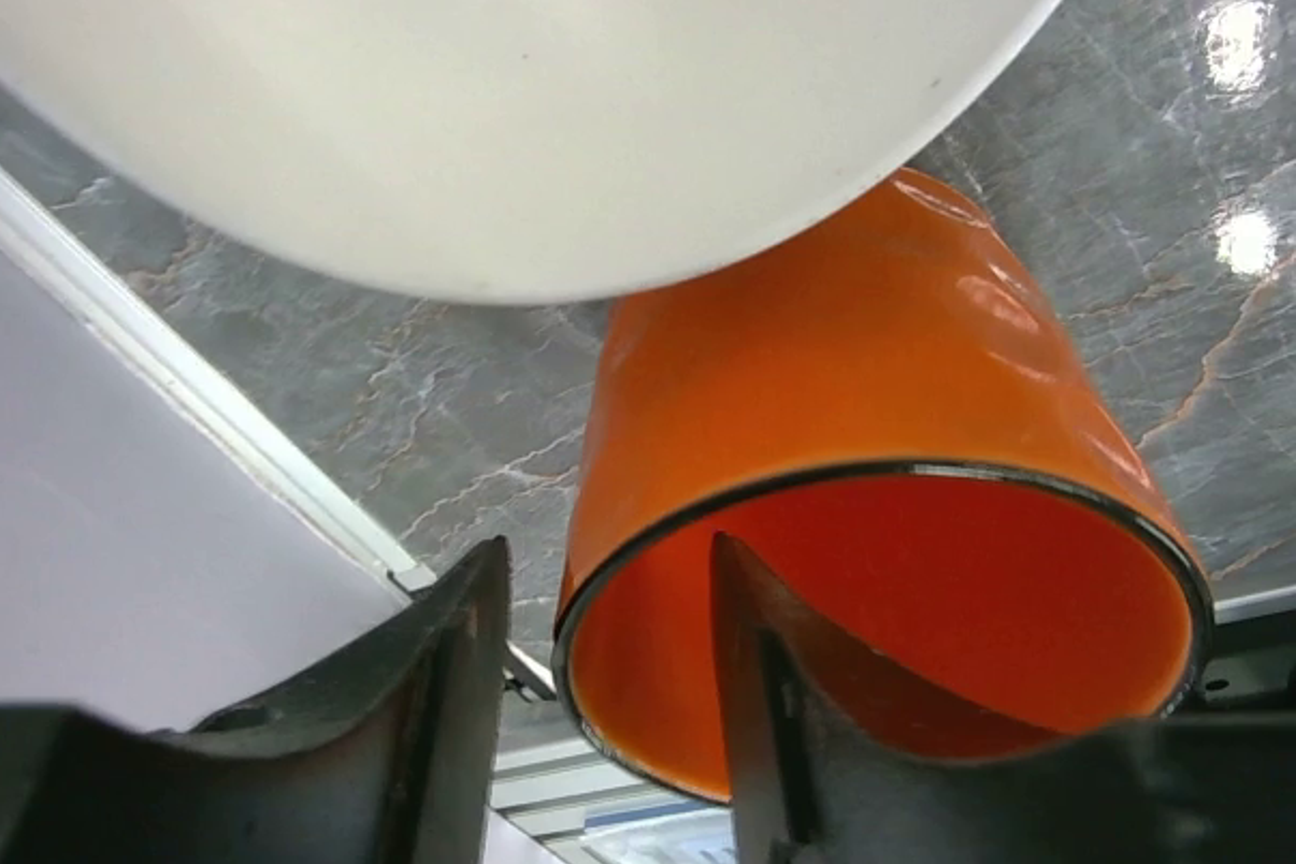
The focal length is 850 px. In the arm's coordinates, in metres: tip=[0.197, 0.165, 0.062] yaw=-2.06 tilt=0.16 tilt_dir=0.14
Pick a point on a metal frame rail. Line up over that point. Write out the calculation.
Metal frame rail: pixel (200, 379)
Where the gripper would land: (611, 550)
Gap right in the image ≈ -0.107 m
Gap up in the image ≈ -0.012 m (as if seen from straight overhead; perspective puts the point's pixel above the landing spot)
Image right, in the arm's axes = (cos(yaw), sin(yaw)) = (cos(-2.06), sin(-2.06)) = (-0.470, -0.883)
Image up, in the arm's axes = (-sin(yaw), cos(yaw)) = (0.883, -0.470)
Move = gap right × image right + gap up × image up = -0.107 × (-0.470, -0.883) + (-0.012) × (0.883, -0.470) = (0.040, 0.100) m
New position = tip + move = (0.197, 0.165) + (0.040, 0.100) = (0.237, 0.265) m
Distance to move = √(0.040² + 0.100²) = 0.108 m
Lined up already (within 0.02 m)? 0.108 ≥ 0.02, so no
